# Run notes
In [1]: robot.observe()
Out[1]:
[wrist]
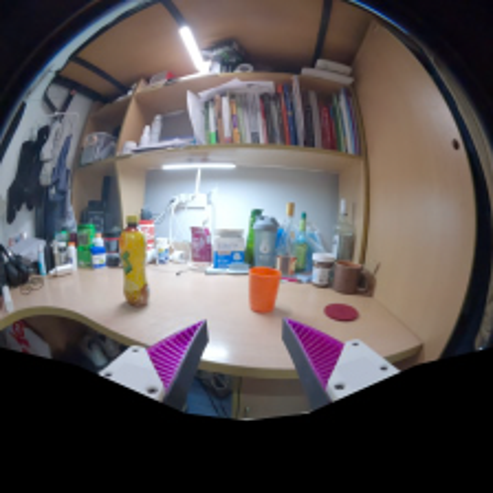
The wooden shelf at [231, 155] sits 66 centimetres from the camera.
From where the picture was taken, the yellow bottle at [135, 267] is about 36 centimetres away.
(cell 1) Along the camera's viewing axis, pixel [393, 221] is 42 centimetres out.
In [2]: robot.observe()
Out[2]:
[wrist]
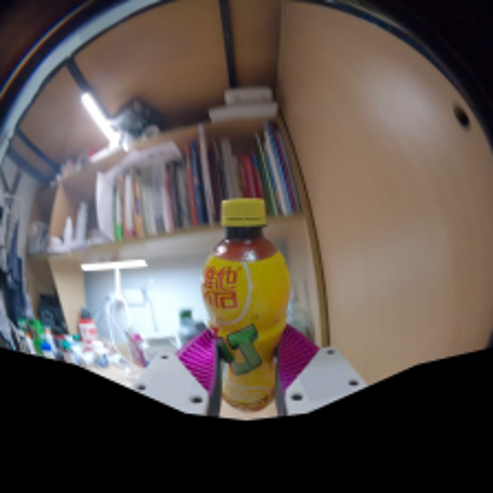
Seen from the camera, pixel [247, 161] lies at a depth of 55 centimetres.
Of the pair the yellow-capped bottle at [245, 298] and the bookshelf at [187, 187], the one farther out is the bookshelf.
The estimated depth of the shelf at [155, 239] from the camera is 46 centimetres.
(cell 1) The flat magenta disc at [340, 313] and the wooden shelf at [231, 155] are 63 centimetres apart.
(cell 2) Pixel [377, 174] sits 20 centimetres from the camera.
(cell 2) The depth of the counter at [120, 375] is 44 centimetres.
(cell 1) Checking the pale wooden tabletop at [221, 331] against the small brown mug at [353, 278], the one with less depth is the pale wooden tabletop.
